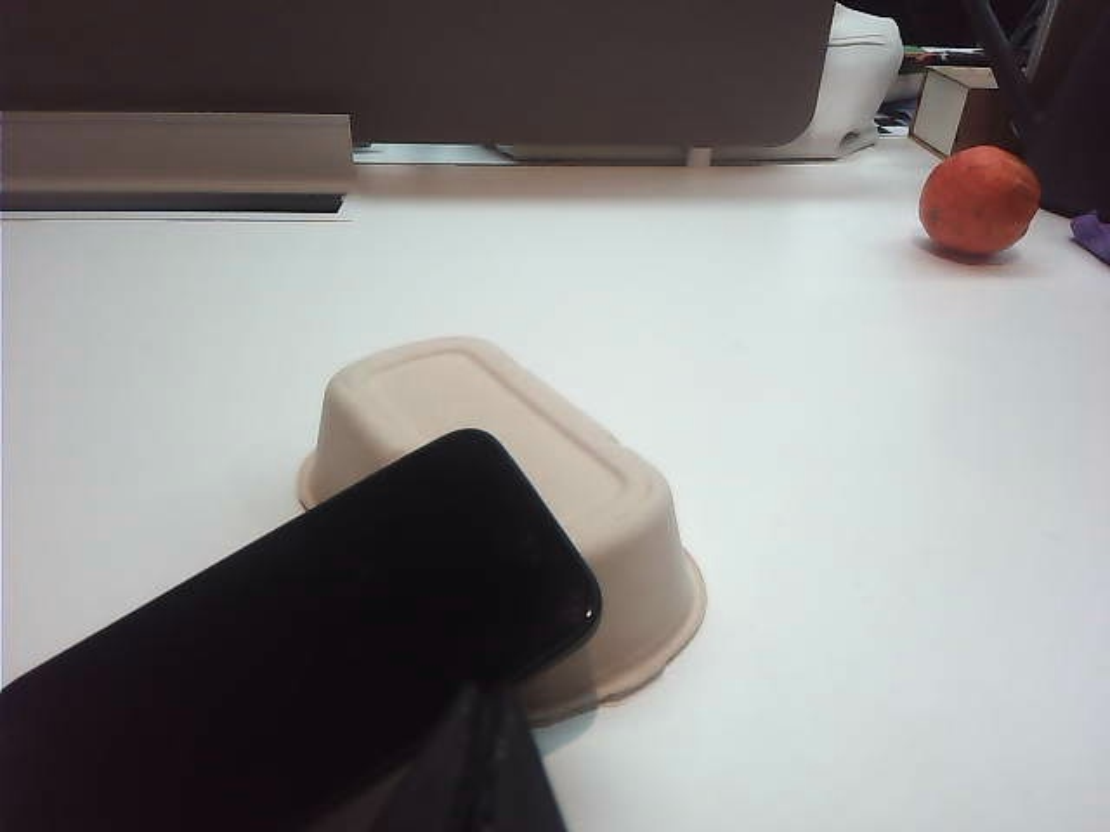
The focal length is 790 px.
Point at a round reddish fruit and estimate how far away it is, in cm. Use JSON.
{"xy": [980, 198], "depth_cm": 56.4}
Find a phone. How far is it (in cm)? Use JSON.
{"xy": [252, 697], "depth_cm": 21.2}
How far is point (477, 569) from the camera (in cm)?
22.7
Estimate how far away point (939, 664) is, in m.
0.275
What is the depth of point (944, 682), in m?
0.268
